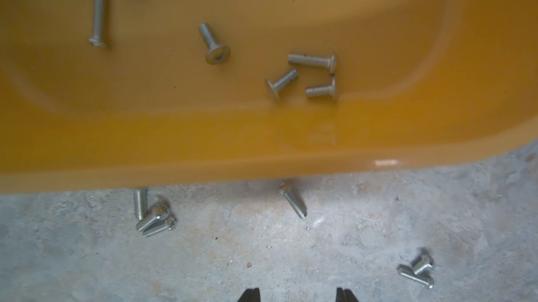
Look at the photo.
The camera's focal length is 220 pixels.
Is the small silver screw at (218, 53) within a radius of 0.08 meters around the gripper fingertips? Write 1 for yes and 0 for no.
0
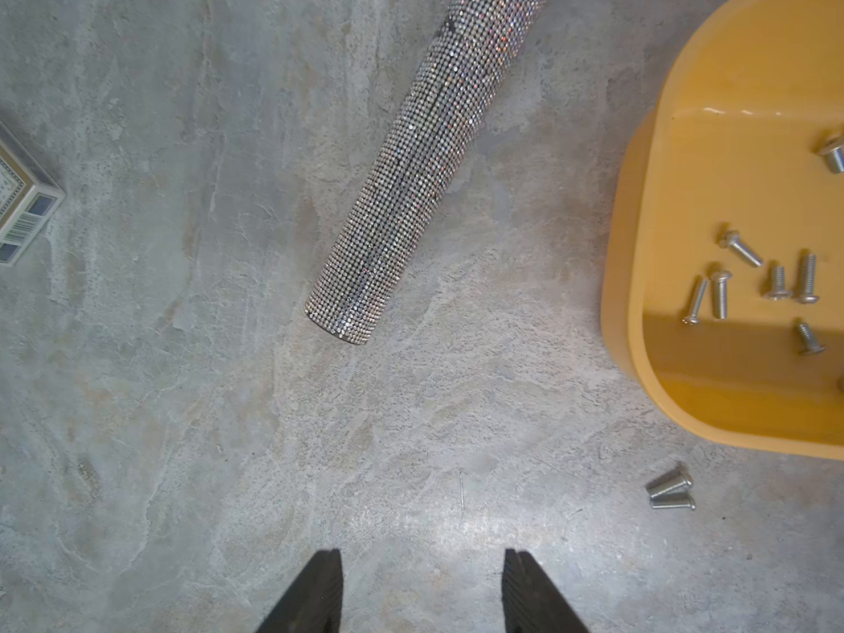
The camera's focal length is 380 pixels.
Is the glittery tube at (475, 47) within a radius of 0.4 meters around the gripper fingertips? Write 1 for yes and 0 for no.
1
